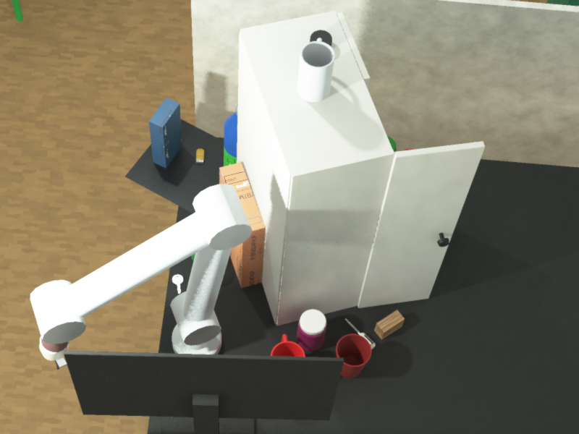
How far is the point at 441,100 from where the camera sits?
10.289 feet

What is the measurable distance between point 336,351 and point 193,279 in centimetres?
42.1

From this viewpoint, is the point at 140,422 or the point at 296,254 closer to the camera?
the point at 296,254

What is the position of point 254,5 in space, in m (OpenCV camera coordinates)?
(-0.093, -0.560, 2.836)

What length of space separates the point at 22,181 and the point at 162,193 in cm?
126.5

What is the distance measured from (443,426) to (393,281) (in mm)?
367

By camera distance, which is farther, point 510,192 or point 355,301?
point 510,192

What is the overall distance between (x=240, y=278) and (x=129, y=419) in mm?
1033

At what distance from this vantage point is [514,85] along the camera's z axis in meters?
3.056

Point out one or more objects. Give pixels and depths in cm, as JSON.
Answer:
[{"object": "box", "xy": [166, 132], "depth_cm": 278.1}, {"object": "cup", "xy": [353, 354], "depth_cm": 263.9}]

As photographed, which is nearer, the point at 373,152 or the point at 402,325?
the point at 373,152

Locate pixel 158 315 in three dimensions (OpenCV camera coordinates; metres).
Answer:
(-0.454, 0.341, 3.705)

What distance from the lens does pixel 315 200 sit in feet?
7.214

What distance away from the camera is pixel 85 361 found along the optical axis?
2.142 meters

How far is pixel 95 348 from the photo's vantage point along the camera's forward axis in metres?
3.631

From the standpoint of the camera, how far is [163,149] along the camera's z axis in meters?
2.830

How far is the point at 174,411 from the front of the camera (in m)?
2.384

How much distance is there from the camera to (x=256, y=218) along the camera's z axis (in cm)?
251.4
